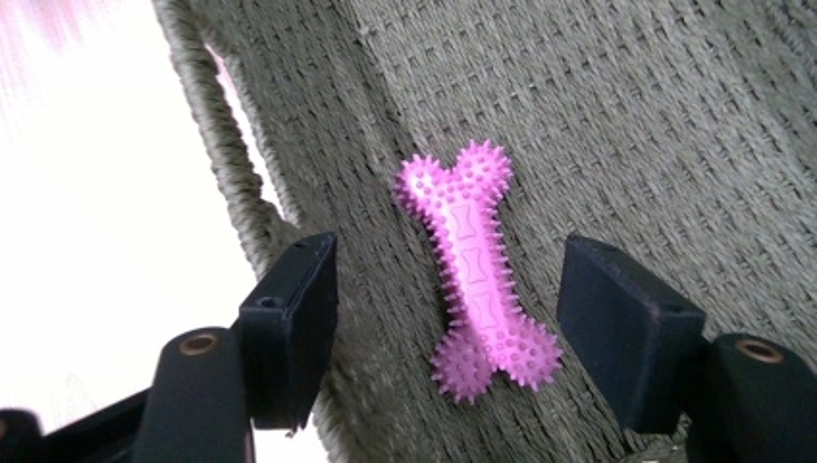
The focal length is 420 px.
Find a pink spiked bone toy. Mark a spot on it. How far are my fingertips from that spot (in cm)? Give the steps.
Where the fingertips would meet: pixel (441, 255), depth ≈ 11.2 cm
Pink spiked bone toy: pixel (494, 340), depth ≈ 18.5 cm
Ahead = object depth - fingertip depth = 18.5 - 11.2 = 7.3 cm
Right of the fingertips ≈ 2.9 cm
Down from the fingertips ≈ 4.2 cm
Total distance = √(ahead² + right² + down²) = √(7.3² + 2.9² + 4.2²) = 8.9 cm
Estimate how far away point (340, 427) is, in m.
0.094
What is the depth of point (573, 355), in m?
0.205
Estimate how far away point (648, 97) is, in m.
0.219
